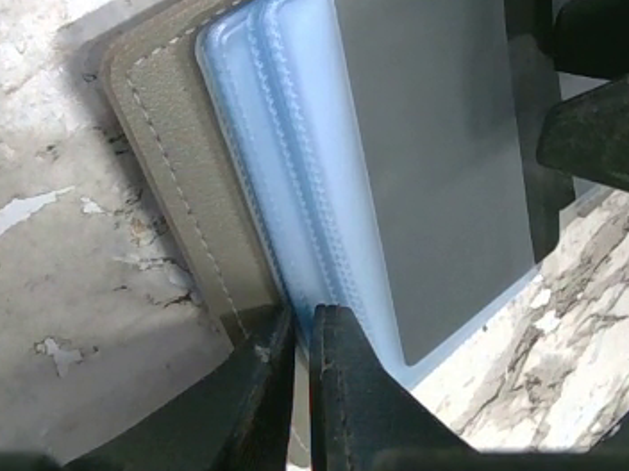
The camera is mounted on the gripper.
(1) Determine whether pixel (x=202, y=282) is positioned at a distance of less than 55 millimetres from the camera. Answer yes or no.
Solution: no
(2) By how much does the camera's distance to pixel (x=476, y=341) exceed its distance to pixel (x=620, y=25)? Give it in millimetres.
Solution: 46 millimetres
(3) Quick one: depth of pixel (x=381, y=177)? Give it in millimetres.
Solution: 141 millimetres
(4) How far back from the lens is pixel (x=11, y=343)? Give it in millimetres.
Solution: 121 millimetres
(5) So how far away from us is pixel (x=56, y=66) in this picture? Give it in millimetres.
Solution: 111 millimetres
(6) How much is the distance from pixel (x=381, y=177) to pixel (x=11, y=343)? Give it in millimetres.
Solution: 68 millimetres
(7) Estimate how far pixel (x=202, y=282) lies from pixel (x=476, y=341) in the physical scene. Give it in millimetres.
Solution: 94 millimetres
